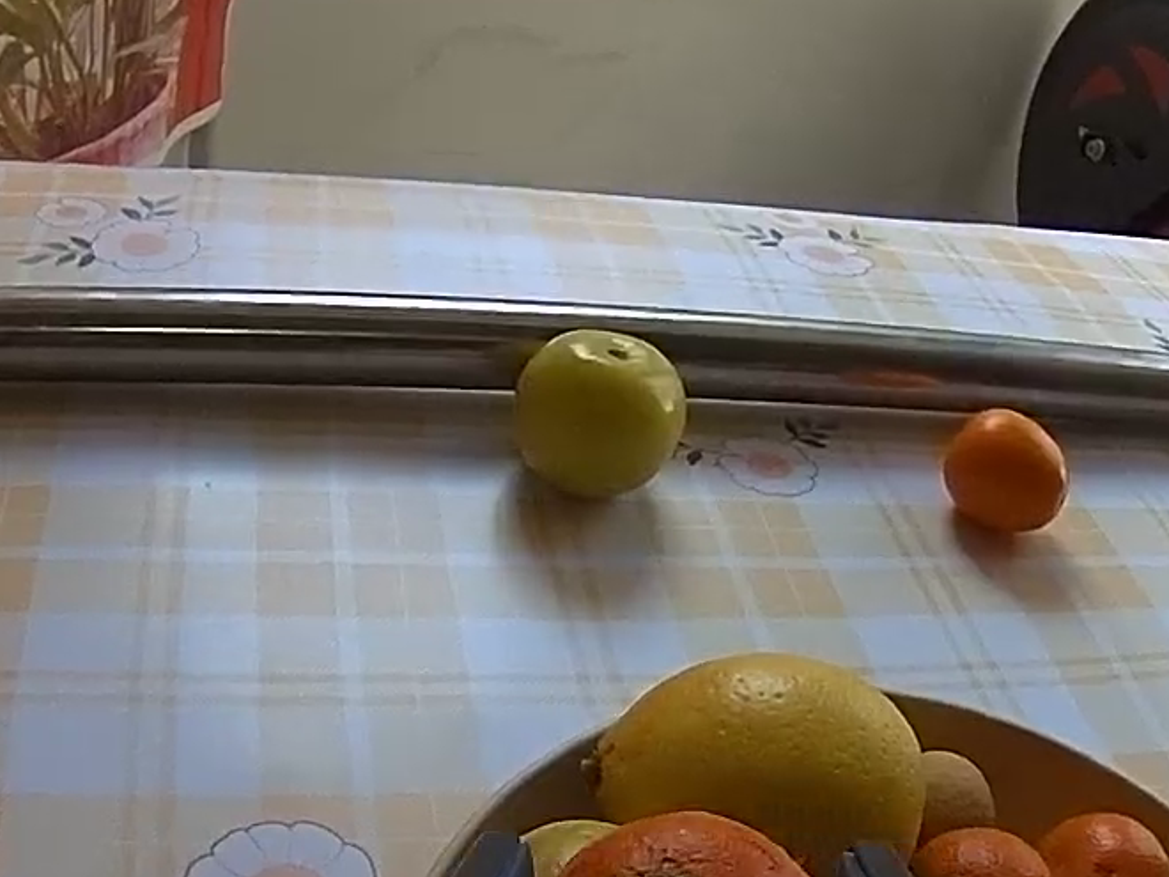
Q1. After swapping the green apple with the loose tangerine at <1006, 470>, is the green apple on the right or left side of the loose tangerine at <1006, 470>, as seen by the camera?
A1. right

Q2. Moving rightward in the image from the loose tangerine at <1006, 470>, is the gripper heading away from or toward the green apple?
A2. away from

